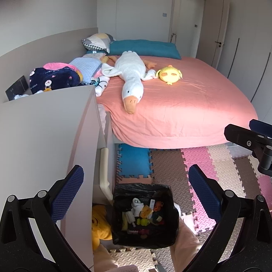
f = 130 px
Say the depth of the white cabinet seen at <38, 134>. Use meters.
0.231 m.

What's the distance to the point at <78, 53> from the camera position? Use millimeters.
1244 mm.

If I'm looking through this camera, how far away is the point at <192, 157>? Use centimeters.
106.8 cm.

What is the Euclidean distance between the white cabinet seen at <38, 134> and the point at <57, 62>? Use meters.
0.972 m.

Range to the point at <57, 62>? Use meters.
0.822 m.

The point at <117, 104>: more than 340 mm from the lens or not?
Yes.

